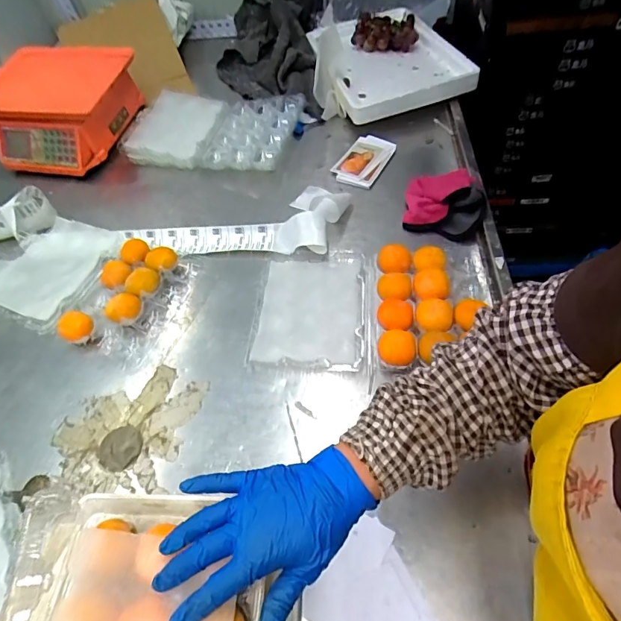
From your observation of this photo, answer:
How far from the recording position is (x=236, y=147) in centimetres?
84.6

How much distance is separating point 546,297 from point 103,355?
587 mm

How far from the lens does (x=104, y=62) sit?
0.92 m

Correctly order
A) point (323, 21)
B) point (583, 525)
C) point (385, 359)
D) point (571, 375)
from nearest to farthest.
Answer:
point (583, 525) → point (571, 375) → point (385, 359) → point (323, 21)

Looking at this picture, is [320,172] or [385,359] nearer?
[385,359]

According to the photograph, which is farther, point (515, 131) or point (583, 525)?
point (515, 131)

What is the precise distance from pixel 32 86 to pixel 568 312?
117.0 centimetres

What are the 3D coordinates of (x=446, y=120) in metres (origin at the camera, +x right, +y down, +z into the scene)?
(0.274, -0.384, 0.873)

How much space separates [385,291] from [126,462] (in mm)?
430

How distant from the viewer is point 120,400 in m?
0.61

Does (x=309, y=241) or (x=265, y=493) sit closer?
(x=265, y=493)

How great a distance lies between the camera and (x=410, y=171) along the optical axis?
87.7 cm

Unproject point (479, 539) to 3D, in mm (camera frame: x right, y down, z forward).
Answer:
(188, 254, 475)

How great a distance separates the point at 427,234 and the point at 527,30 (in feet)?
1.49

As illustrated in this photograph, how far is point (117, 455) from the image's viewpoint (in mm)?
568

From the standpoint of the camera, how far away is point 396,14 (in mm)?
962

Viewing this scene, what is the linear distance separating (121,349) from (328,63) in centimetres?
72.7

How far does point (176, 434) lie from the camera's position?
574 millimetres

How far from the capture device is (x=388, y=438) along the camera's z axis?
345mm

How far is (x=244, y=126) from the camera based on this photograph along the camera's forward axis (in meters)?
0.87

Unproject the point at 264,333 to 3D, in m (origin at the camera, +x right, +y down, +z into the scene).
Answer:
(-0.069, 0.035, 0.642)

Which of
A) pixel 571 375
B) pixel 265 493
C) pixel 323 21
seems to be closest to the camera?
pixel 571 375

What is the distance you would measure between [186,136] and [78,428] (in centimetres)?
58.8
